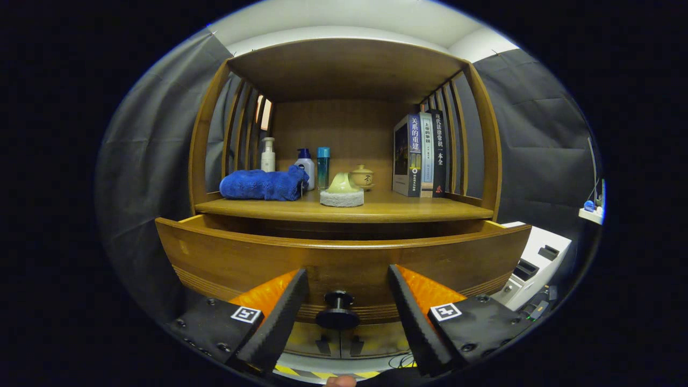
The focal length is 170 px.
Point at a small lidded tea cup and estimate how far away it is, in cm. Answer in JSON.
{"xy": [363, 176], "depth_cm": 48.8}
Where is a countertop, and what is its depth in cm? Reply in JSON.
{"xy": [429, 208], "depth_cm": 27.1}
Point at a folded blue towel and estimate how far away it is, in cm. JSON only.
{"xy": [264, 184], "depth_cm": 29.7}
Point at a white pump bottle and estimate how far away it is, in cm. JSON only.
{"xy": [267, 155], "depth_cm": 47.9}
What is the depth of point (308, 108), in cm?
54.3
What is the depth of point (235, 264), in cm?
14.3
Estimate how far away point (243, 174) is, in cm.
30.0
